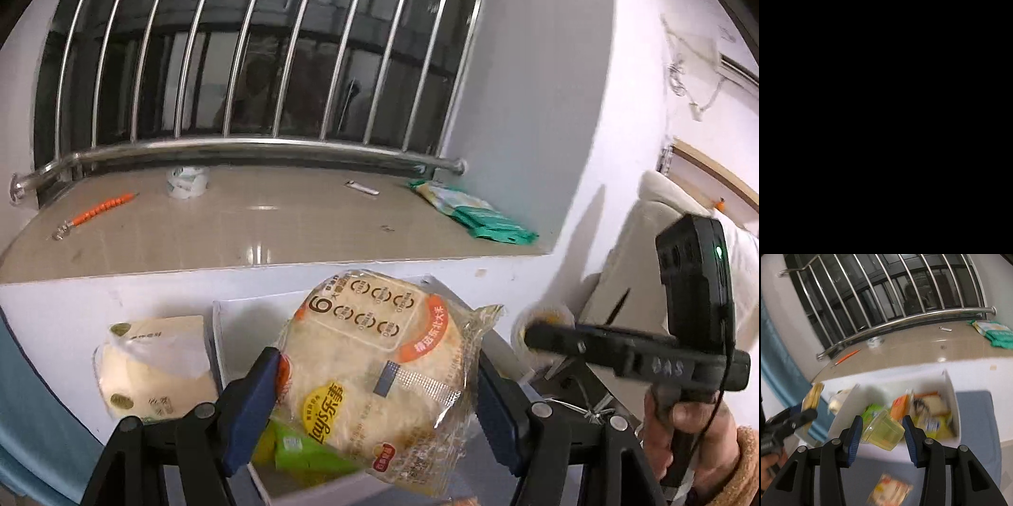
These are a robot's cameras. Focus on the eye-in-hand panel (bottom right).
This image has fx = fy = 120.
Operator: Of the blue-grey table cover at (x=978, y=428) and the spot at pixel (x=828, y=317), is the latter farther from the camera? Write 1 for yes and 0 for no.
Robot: 1
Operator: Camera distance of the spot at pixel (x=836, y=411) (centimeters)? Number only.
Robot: 43.4
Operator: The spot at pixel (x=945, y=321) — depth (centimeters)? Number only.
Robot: 67.9
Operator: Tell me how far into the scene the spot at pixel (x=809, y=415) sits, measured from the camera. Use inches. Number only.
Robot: 5.3
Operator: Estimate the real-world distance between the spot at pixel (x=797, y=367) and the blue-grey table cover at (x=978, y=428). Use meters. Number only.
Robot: 0.841
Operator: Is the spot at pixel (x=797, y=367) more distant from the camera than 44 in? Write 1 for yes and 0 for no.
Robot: 0
